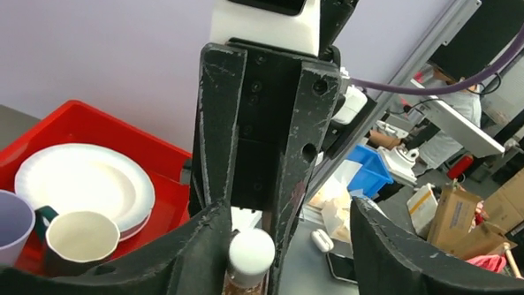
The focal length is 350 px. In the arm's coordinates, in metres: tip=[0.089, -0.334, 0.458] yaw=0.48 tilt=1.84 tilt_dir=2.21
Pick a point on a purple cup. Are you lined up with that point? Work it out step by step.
Purple cup: at (16, 213)
Going straight down, the gripper lands at: (269, 233)
Offset right in the picture: about -0.207 m
Offset up in the picture: about 0.196 m
Picture right, in the arm's axes = (cos(yaw), sin(yaw)) = (cos(0.48), sin(0.48)) = (0.887, 0.462)
Picture up, in the arm's axes = (-sin(yaw), cos(yaw)) = (-0.462, 0.887)
Move = offset right * picture right + offset up * picture up = -0.207 * (0.887, 0.462) + 0.196 * (-0.462, 0.887) = (-0.274, 0.078) m
New position = tip + move = (0.089, -0.334) + (-0.274, 0.078) = (-0.185, -0.256) m
Length of the move = sqrt((-0.274)^2 + 0.078^2) = 0.285 m
Lined up (within 0.02 m)? 0.285 >= 0.02, so no
